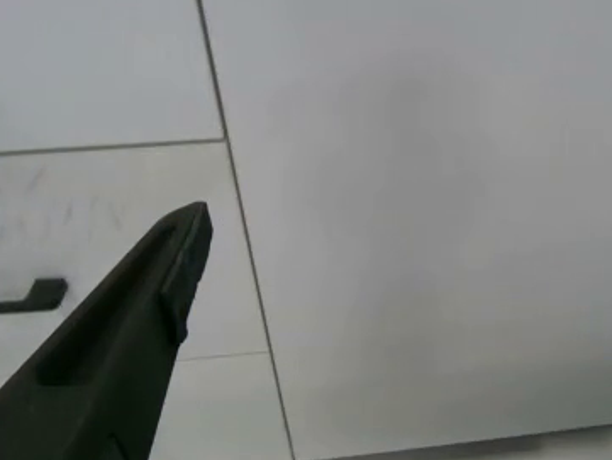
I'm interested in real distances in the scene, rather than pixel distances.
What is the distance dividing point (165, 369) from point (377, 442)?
1.685 ft

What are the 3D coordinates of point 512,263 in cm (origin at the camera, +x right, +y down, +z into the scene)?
(15.7, 2.6, 40.4)

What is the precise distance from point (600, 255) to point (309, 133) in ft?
0.793

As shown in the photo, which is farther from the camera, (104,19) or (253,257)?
(253,257)

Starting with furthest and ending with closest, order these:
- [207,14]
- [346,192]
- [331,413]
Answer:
[331,413], [346,192], [207,14]

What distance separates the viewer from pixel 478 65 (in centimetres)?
30.4

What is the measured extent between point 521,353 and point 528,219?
0.160m

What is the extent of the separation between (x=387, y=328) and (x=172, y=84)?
25.0 cm

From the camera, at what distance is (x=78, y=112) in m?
0.331

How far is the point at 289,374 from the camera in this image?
49.2 cm

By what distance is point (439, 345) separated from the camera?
18.38 inches

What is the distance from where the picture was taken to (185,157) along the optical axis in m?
0.348

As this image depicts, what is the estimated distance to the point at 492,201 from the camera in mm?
366

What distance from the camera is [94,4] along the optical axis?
0.959 ft

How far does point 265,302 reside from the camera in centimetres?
43.3

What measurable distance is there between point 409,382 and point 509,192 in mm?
222

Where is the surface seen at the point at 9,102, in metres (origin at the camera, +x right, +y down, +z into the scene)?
(-0.157, -0.068, 0.329)

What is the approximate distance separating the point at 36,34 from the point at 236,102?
0.101 metres

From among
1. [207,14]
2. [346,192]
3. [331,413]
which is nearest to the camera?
[207,14]

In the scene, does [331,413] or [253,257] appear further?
[331,413]

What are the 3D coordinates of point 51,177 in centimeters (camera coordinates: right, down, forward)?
(-15.0, -3.1, 36.0)

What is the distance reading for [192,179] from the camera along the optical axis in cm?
35.9

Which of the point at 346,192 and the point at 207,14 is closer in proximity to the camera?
the point at 207,14
